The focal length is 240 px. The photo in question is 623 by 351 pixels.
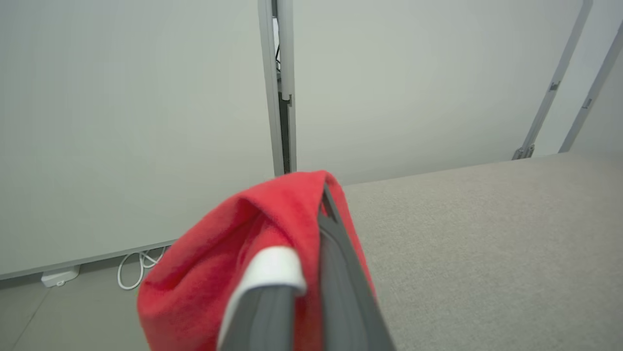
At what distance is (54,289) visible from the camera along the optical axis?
68.0 centimetres

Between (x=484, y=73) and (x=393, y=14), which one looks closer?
(x=393, y=14)

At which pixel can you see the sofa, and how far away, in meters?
[486,243], 0.354 meters

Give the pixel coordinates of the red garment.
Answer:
(243, 243)

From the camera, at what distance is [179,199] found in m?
0.692

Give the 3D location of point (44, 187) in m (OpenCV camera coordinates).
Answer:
(-0.666, 0.037, 0.560)

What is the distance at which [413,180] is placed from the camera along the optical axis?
54.1cm

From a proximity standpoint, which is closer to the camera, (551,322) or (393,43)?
(551,322)

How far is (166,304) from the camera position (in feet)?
0.272

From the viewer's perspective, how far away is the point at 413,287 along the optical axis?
11.82 inches

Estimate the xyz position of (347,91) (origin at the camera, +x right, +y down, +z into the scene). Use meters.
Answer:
(0.108, -0.232, 0.678)

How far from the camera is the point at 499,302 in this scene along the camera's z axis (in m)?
0.278

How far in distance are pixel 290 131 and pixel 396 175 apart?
1.525 feet

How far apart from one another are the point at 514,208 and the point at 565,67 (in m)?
0.879

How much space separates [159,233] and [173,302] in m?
0.784

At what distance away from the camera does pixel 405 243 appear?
36.2 cm

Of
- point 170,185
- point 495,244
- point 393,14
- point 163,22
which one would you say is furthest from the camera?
point 170,185

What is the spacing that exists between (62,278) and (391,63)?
1.195m

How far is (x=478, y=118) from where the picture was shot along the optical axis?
2.906 ft
